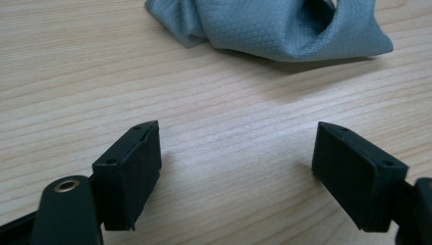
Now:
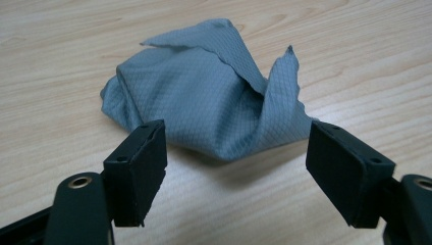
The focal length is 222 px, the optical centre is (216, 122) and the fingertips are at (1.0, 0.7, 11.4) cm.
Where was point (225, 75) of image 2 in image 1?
out of view
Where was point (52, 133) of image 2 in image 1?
[95, 36]
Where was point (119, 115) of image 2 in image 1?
[171, 17]
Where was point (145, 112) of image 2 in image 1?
[204, 7]
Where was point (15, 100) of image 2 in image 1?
[55, 5]
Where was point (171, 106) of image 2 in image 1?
[235, 1]
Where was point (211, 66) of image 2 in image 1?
out of view
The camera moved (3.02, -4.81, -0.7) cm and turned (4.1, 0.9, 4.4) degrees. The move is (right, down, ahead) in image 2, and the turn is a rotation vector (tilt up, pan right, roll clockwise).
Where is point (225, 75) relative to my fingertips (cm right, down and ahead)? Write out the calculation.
Match in image 1: out of view, so can't triangulate
Depth ≈ 14.1 cm
Right of the camera = (x − centre x) × depth ÷ focal length = (225 − 216) × 14.1 ÷ 222 = 0.6 cm
Down from the camera = (y − centre y) × depth ÷ focal length = (75 − 122) × 14.1 ÷ 222 = -3.0 cm
From the fingertips = (right, down, depth) − fingertips = (0.6, -3.0, 14.1) − (1.0, 0.7, 11.4) = (-0.4, -3.7, 2.7) cm
Between the fingers? no
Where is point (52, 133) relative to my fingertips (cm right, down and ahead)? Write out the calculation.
Match in image 1: (95, 36)
Lens distortion: small
Corrected for the turn = (95, 36) rotated by (-4.1, -0.9, -4.4) degrees = (88, 63)
Shift in y = 63 − 133 = -70 px
Pixels from centre = 63 − 122 = -59 px
Depth = (focal length × move down − pixels from centre × move ahead) ÷ shift = (222 × (-4.81) − (-59) × (-0.7)) ÷ (-70) = (-1067.82 − 41.3) ÷ (-70) = -1109.12 ÷ (-70) = 15.8 cm
Right of the camera ≈ -11.8 cm
Down from the camera ≈ 0.8 cm
From the fingertips = (right, down, depth) − fingertips = (-11.8, 0.8, 15.8) − (1.0, 0.7, 11.4) = (-12.8, 0.1, 4.4) cm
Between the fingers? no
